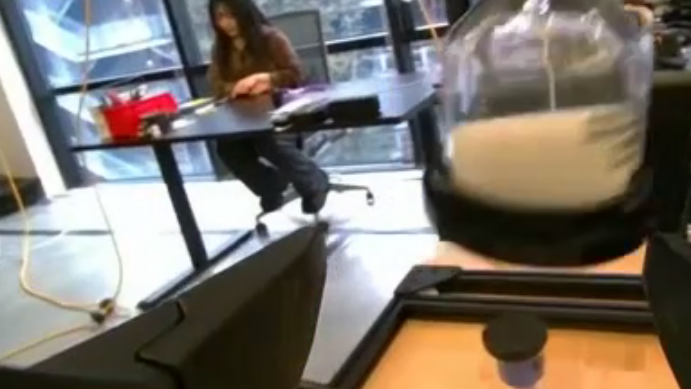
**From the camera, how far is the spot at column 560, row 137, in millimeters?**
94 millimeters.

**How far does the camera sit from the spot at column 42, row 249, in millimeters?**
3854 millimeters.

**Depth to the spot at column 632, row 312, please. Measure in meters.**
0.519 meters.

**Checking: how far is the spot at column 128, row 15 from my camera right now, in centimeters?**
404.2 centimeters.

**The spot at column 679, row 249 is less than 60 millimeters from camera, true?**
No.

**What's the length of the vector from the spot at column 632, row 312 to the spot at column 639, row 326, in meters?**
0.014 meters.

